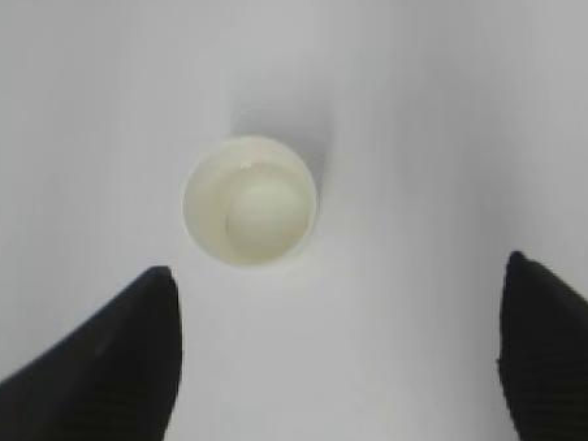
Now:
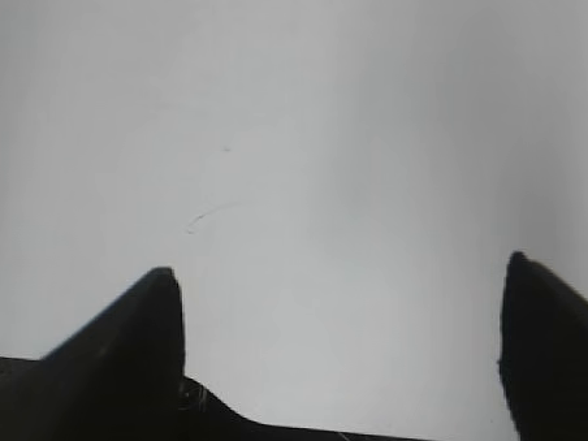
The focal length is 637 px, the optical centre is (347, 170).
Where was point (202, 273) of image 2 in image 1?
out of view
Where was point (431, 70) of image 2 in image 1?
out of view
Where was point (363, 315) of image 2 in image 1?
out of view
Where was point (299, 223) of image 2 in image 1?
out of view
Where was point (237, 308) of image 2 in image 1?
out of view
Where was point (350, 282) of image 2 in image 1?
out of view
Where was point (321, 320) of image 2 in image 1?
out of view
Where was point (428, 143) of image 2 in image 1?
out of view
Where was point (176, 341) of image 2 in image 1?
on the gripper
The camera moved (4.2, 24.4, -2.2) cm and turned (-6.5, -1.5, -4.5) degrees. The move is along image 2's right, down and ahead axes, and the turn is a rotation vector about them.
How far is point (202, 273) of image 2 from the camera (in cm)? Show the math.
In image 1: out of view, so can't triangulate
Estimated depth ≈ 40.6 cm
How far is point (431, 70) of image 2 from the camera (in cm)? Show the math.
In image 1: out of view, so can't triangulate
Estimated depth ≈ 41.9 cm
